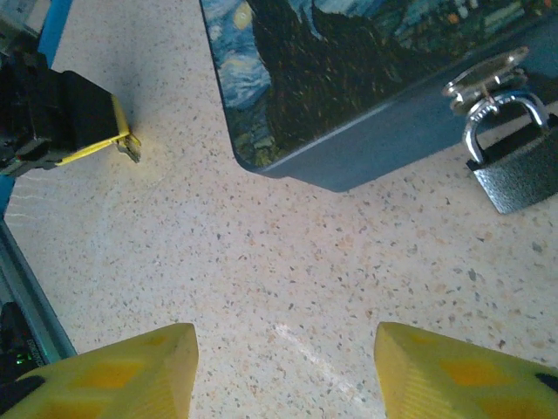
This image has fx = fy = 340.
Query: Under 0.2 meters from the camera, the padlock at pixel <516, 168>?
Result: yep
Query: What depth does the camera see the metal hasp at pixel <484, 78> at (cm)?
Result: Maybe 9.8 centimeters.
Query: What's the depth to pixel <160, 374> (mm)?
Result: I'd estimate 68 millimeters.
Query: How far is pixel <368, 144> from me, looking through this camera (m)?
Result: Approximately 0.129 meters.
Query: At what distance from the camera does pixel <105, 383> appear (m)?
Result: 0.071 meters from the camera.
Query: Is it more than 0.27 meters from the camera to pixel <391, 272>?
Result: nope
